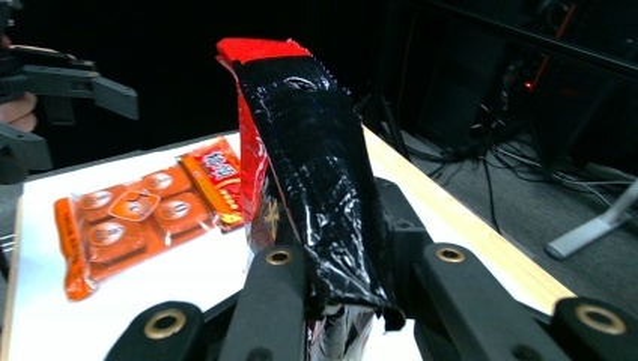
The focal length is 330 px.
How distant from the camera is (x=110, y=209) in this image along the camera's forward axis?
41.6 cm

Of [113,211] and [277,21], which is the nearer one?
[113,211]

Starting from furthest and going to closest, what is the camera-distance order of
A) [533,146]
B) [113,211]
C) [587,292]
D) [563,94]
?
[533,146] > [563,94] > [587,292] > [113,211]

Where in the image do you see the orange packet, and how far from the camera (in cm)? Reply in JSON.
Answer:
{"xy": [139, 215], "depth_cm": 41.5}

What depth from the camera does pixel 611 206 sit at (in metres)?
1.386

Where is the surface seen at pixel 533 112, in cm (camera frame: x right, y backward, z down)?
(120.6, -182.3, -38.5)

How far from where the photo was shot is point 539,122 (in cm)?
174.2

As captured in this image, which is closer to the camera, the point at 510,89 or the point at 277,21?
the point at 277,21

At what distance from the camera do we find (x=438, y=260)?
0.069 m

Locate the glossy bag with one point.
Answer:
(312, 172)

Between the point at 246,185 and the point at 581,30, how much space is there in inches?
77.02

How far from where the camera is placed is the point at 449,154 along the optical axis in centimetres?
170.6

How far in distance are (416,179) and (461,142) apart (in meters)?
1.234

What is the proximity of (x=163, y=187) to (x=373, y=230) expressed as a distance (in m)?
0.451

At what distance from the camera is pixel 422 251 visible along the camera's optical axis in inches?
3.08

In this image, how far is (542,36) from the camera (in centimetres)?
93.4

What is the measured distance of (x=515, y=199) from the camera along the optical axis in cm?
154.2

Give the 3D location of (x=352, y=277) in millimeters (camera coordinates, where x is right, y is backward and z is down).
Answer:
(7, -65, 19)

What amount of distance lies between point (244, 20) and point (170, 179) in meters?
0.909
